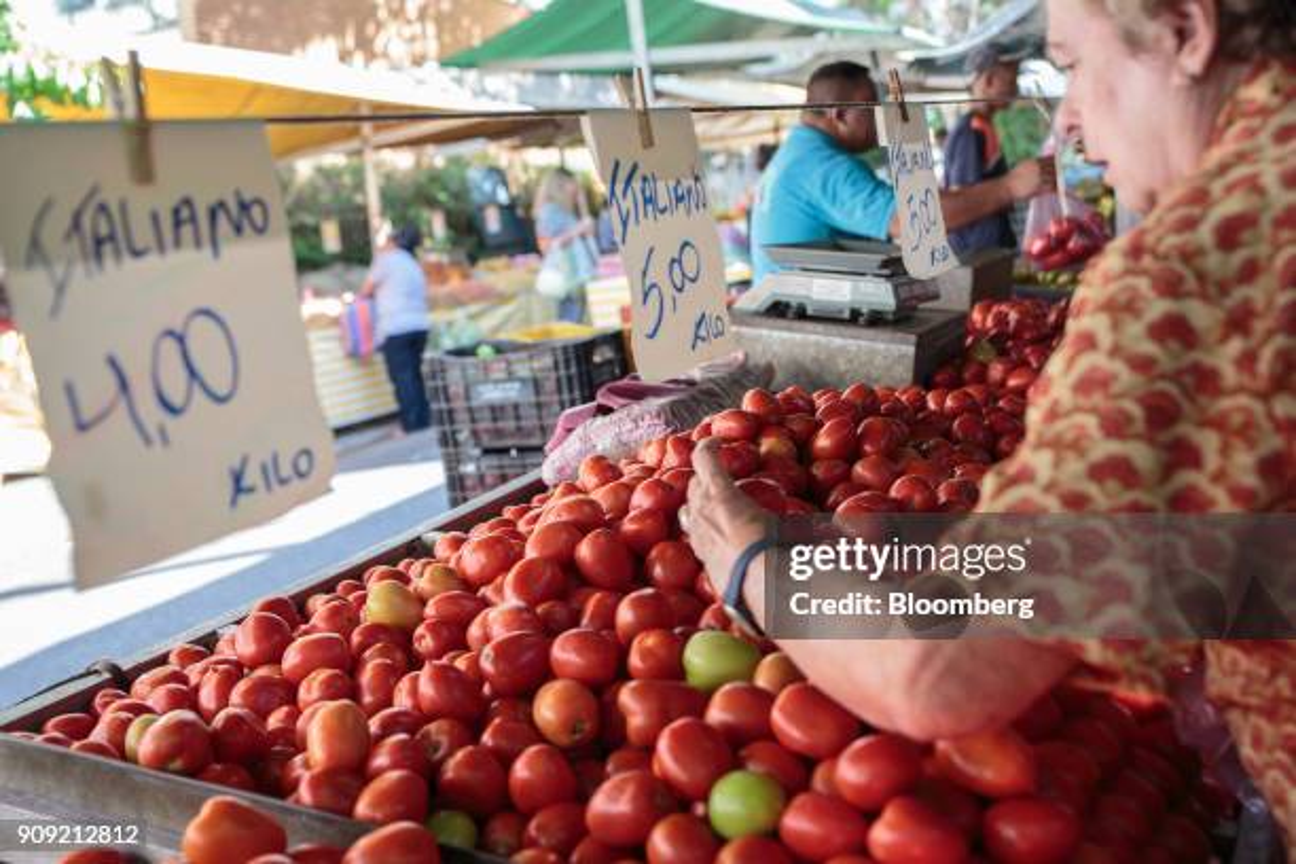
* **the plastic bag at (1062, 221) to the red tomato at (990, 763) dist:** 74 inches
* **true width of the green tomato at (718, 659):** 2 inches
* **length estimate for the clothespin at (132, 115):** 3 inches
